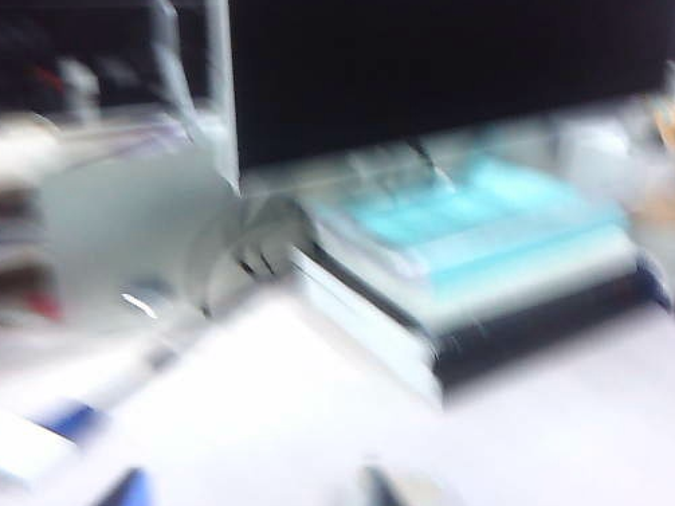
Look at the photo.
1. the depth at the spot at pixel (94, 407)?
45.7 centimeters
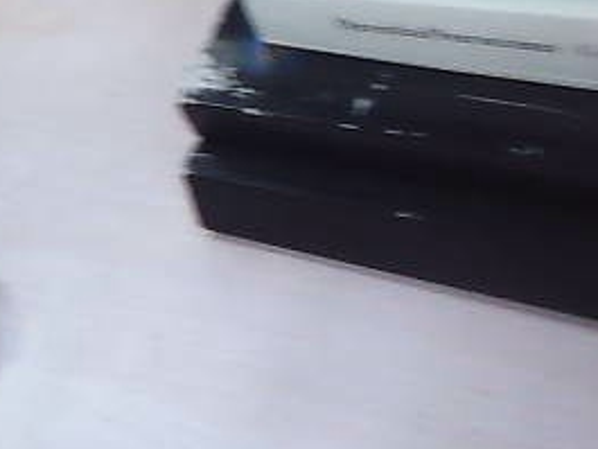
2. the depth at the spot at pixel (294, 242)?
31.1 centimeters
